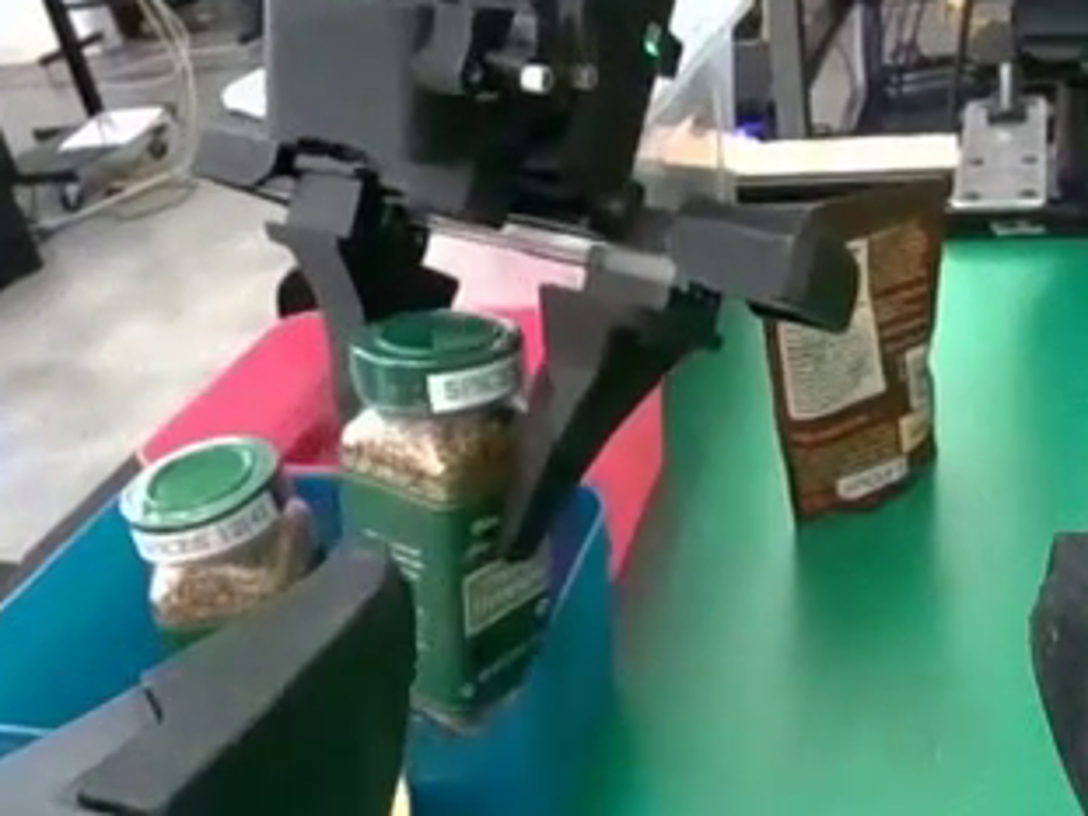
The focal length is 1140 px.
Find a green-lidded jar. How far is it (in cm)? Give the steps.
Pixel: (439, 369)
Opposite edges: (418, 312), (466, 719)
Size in pixels = √((466 − 418)² + (719 − 312)²) = 410 px
Real size ≈ 10.9 cm
Depth = focal length × real size ÷ size in pixels = 1140 × 10.9 ÷ 410 = 30.3 cm
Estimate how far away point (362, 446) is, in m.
0.297
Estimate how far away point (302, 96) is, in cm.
25.8
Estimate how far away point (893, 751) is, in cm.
34.0
